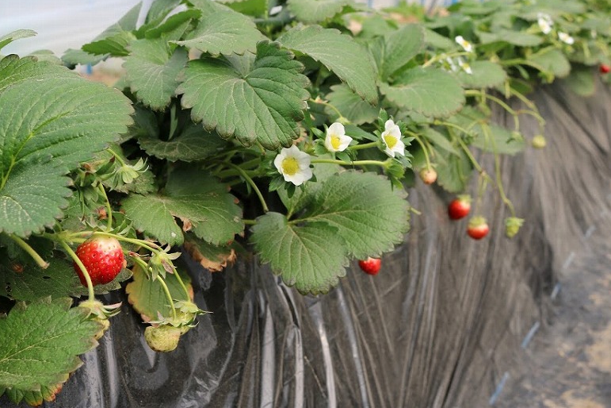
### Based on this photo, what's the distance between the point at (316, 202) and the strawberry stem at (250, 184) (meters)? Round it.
Approx. 0.06 m.

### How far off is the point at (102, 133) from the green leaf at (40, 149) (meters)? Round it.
Approx. 0.04 m.

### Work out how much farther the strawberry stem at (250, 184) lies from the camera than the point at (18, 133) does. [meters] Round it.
Approx. 0.20 m.

